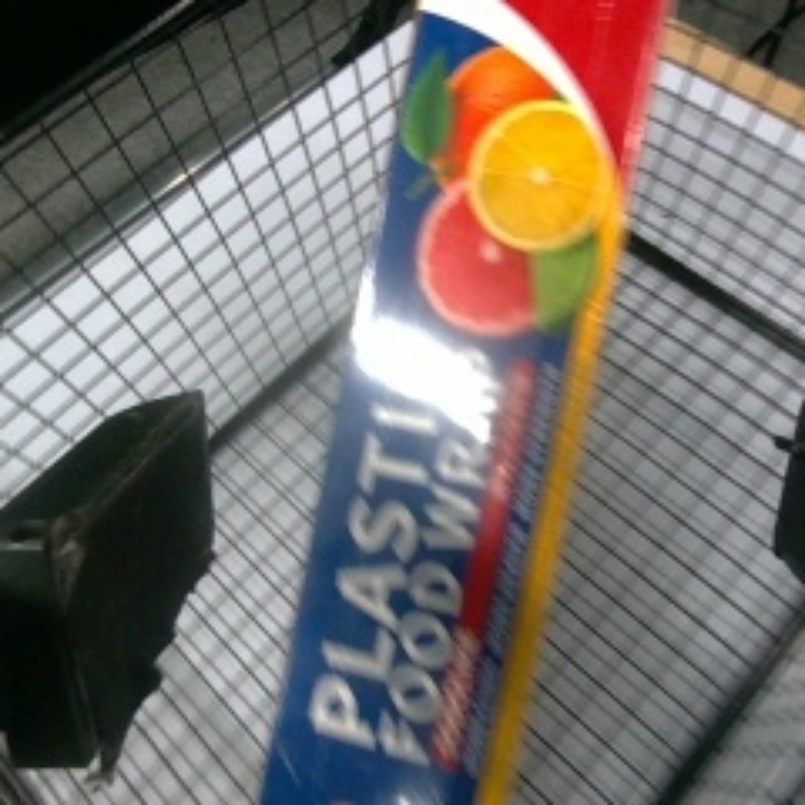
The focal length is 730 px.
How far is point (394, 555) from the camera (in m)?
0.152
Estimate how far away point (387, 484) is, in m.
0.154
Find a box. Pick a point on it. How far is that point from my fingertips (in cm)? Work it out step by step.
Where the fingertips would meet: at (479, 444), depth ≈ 11.2 cm
Box: at (467, 504), depth ≈ 15.1 cm
Forward = object depth - fingertip depth = 15.1 - 11.2 = 3.9 cm
Right of the fingertips ≈ 0.1 cm
Down from the fingertips ≈ 1.5 cm
Total distance = √(forward² + right² + down²) = √(3.9² + 0.1² + 1.5²) = 4.2 cm
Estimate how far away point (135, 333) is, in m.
0.319
